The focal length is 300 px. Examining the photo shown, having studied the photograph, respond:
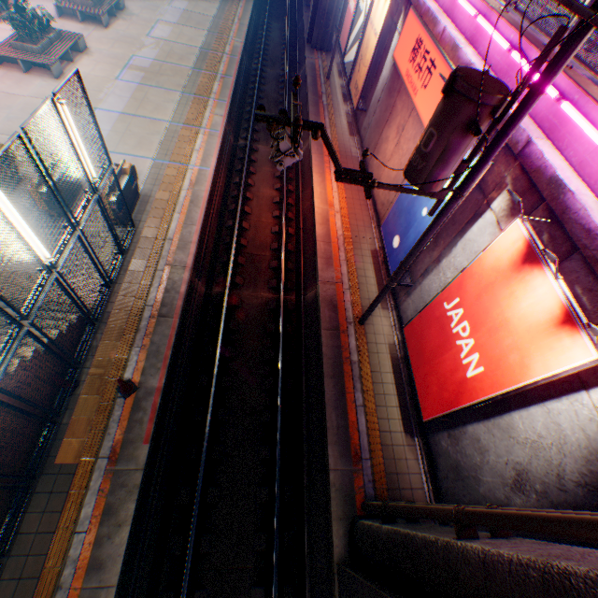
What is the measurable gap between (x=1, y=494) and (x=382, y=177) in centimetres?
1504

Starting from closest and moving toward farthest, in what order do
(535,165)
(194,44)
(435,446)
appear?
(535,165), (435,446), (194,44)

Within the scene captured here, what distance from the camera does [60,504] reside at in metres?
6.39

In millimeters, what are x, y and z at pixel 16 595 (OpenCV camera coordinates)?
(-5292, 5554, 5598)

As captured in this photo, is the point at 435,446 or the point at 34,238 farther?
the point at 435,446

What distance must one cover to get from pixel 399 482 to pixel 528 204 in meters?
7.21

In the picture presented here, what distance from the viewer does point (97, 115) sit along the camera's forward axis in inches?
537

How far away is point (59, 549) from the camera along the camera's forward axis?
602 cm

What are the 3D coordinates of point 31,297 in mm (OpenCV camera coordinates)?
(-5470, -29, 6109)

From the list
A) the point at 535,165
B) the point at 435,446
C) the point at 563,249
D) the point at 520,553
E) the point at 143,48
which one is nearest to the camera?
the point at 520,553

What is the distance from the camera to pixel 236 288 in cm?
1158

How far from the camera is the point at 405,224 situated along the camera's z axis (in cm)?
929

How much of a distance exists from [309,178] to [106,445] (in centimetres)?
1342

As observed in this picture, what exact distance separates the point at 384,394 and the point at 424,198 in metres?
5.82

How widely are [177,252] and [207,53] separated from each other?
1660 centimetres

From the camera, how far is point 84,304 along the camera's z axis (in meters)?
7.74

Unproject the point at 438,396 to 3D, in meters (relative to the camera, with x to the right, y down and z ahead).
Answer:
(3.25, 2.27, 6.96)

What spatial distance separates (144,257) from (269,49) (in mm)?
24021

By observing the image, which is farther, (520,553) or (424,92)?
(424,92)

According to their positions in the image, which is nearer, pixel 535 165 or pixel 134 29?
pixel 535 165

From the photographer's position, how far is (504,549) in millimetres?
3387

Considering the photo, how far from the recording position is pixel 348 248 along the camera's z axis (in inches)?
478

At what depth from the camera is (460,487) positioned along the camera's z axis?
694cm
